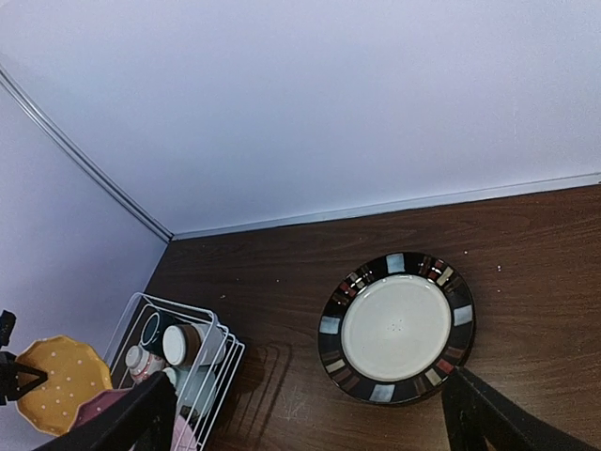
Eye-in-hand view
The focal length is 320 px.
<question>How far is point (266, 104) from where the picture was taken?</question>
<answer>Roughly 49.0 centimetres from the viewpoint.</answer>
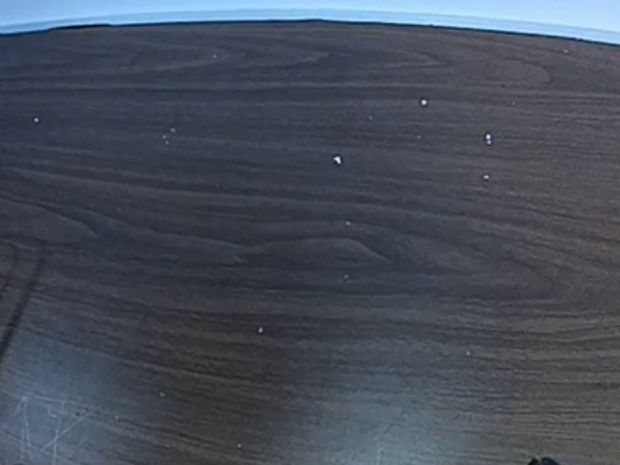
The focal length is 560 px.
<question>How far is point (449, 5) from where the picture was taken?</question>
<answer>Roughly 47.8 centimetres from the viewpoint.</answer>
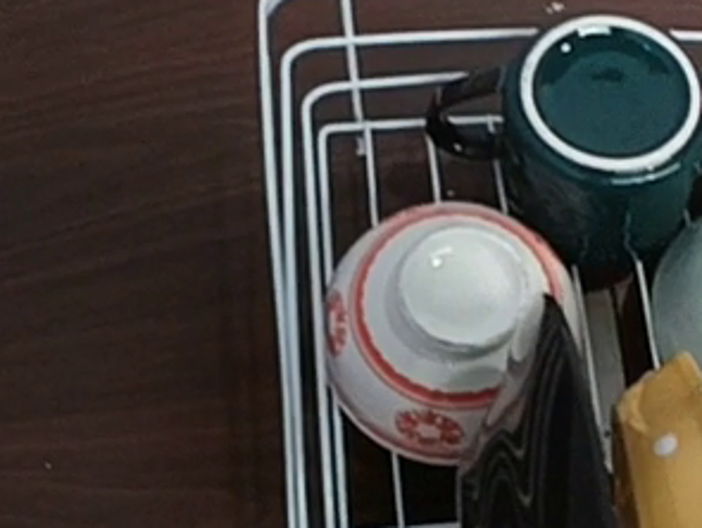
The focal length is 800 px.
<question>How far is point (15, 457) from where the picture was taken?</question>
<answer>Roughly 35.7 centimetres from the viewpoint.</answer>
